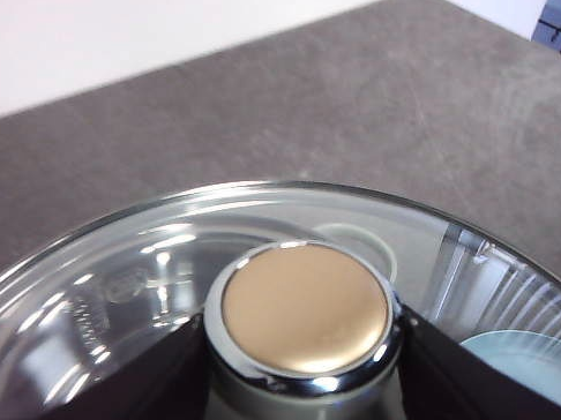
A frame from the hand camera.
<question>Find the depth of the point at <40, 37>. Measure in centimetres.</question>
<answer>60.7 centimetres</answer>
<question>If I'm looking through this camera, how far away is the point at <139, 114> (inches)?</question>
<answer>25.5 inches</answer>
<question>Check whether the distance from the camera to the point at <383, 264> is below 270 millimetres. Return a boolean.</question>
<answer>True</answer>
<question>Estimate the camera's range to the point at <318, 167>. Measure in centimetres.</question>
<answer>60.3 centimetres</answer>
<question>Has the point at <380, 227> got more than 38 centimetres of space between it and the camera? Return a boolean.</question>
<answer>False</answer>
